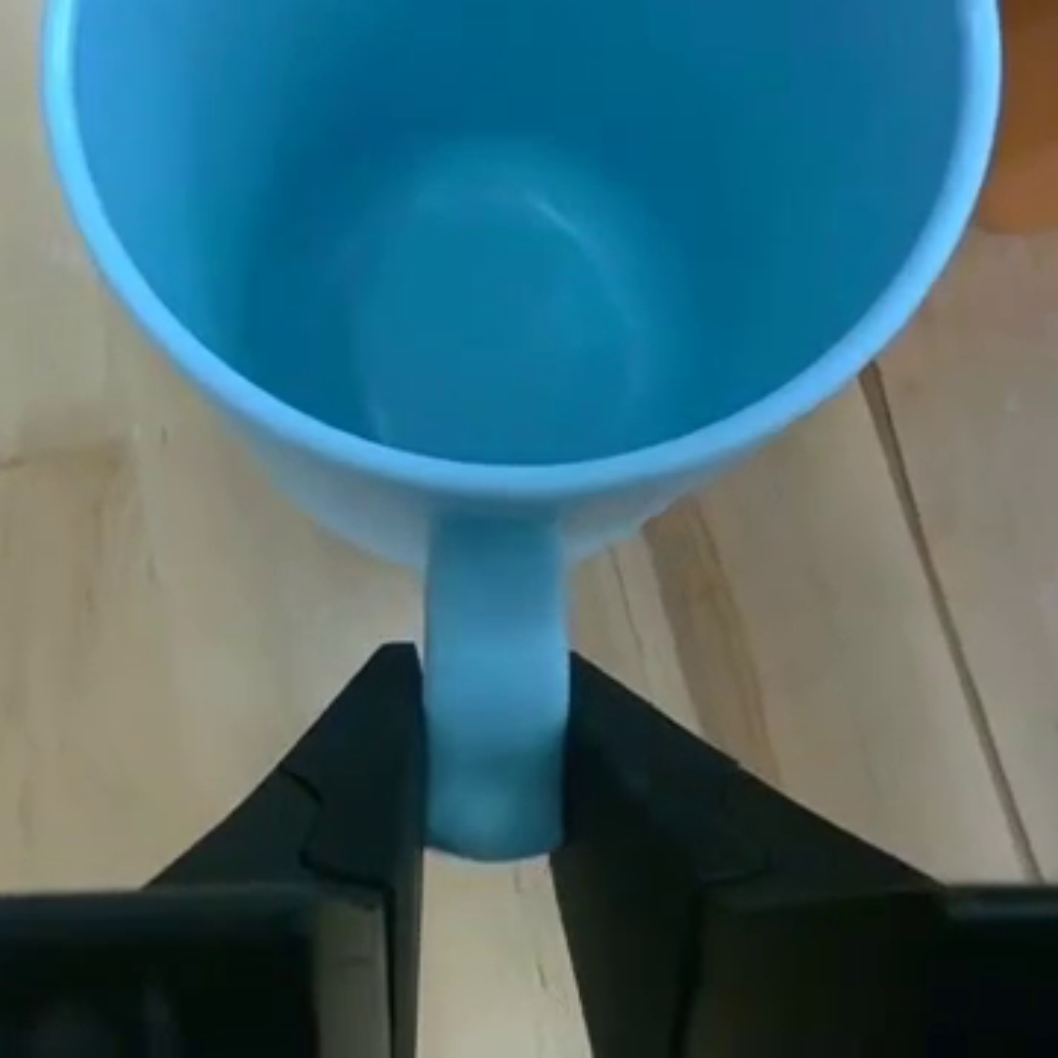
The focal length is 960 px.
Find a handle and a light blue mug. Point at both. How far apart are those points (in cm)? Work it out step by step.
Handle: at (495, 650), depth ≈ 8.9 cm
Light blue mug: at (515, 239), depth ≈ 14.7 cm
Gap in the image plane ≈ 5.6 cm
Depth gap = 14.7 − 8.9 = 5.8 cm
Distance = √(gap in the image plane² + depth gap²) = √(5.6² + 5.8²) = 8.1 cm
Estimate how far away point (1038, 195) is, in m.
0.159
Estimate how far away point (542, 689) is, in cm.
8.8
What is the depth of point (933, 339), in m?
0.171
